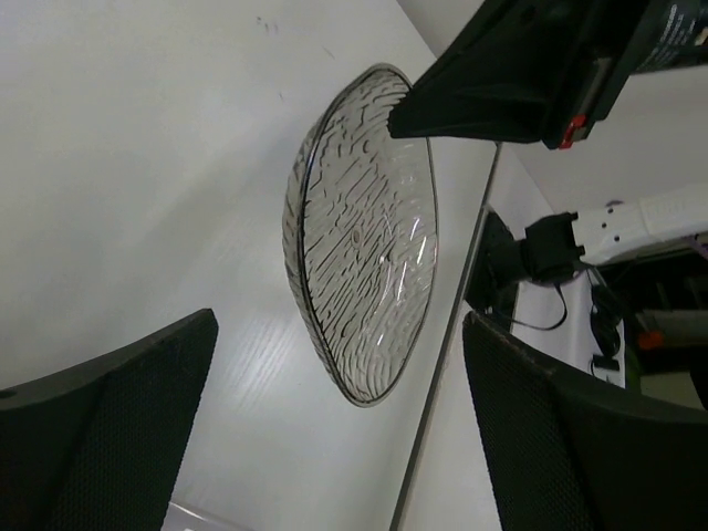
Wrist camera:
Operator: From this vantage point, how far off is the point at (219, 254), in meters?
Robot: Somewhere near 0.368 m.
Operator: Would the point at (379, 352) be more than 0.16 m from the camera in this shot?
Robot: Yes.
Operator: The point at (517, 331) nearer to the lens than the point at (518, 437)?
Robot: No.
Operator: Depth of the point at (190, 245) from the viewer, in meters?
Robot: It's roughly 0.352 m from the lens.
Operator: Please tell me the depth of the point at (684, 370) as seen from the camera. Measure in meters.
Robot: 3.449 m or so.
